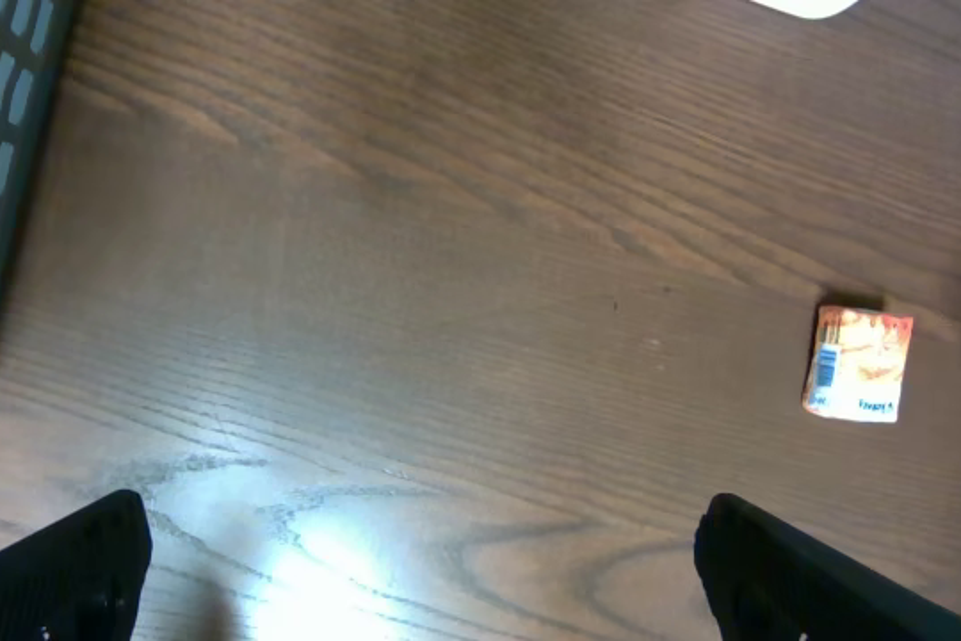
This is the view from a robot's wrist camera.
Q: Which direction and how far sideways to align the fingertips with the barcode at (828,357)? Tell me briefly.
A: Probably 283 mm to the right.
Q: How far forward is the barcode at (828,357), measured from the fingertips along where the gripper points? Tell me briefly.
A: Roughly 274 mm.
